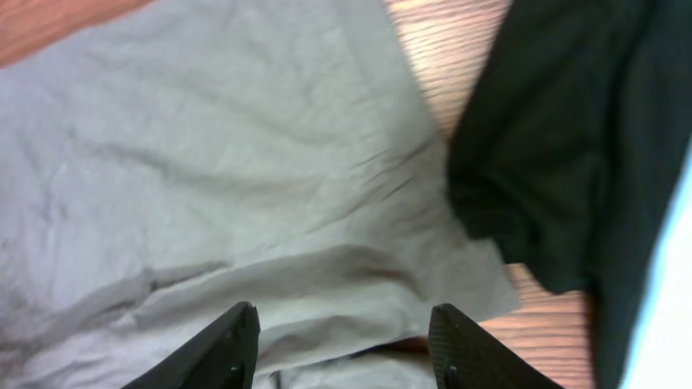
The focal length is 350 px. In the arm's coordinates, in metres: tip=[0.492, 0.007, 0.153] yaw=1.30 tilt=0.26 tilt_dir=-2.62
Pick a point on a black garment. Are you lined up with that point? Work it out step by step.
Black garment: at (570, 141)
Going straight down, the gripper lands at: (386, 189)
Gap right in the image ≈ 0.104 m
Gap up in the image ≈ 0.038 m
Image right, in the arm's axes = (cos(yaw), sin(yaw)) = (cos(1.30), sin(1.30)) = (0.267, 0.964)
Image up, in the arm's axes = (-sin(yaw), cos(yaw)) = (-0.964, 0.267)
Move = gap right * image right + gap up * image up = 0.104 * (0.267, 0.964) + 0.038 * (-0.964, 0.267) = (-0.009, 0.110) m
New position = tip + move = (0.492, 0.007) + (-0.009, 0.110) = (0.483, 0.117) m
Distance to move = sqrt((-0.009)^2 + 0.110^2) = 0.110 m
Lined up (within 0.02 m)? 0.110 >= 0.02, so no
